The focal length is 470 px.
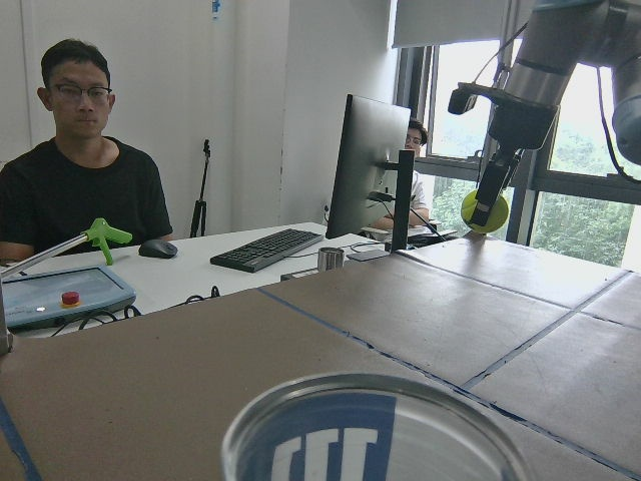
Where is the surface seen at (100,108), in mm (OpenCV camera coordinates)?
(-581, -355, 1227)

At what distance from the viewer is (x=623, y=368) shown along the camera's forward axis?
624 millimetres

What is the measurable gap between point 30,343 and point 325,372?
37.0 cm

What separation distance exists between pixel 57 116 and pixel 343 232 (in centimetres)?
79.7

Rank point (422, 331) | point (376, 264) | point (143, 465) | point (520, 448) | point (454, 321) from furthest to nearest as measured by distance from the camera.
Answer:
point (376, 264) → point (454, 321) → point (422, 331) → point (520, 448) → point (143, 465)

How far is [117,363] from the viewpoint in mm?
551

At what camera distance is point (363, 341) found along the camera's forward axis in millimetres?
652

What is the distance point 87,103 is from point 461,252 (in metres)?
1.023

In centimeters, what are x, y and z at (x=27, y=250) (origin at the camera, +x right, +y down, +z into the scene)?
(-76.2, 1.8, 120.7)

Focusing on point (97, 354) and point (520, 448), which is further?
point (97, 354)

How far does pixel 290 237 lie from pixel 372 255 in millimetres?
275

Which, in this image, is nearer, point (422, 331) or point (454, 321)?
point (422, 331)

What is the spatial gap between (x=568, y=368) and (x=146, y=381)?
1.735ft

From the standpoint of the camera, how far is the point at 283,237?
1472 mm

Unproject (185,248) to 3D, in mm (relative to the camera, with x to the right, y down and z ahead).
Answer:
(-394, 14, 1358)

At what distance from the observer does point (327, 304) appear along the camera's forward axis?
0.780 m

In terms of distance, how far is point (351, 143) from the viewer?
105.0 centimetres

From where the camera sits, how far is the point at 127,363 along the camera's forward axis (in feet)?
1.812

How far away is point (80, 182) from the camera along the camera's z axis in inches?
50.03

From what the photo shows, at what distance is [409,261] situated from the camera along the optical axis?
106.7cm

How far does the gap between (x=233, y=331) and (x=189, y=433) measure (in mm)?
222

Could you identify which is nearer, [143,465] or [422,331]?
[143,465]

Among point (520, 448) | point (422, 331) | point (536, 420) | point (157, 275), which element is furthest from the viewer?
point (157, 275)
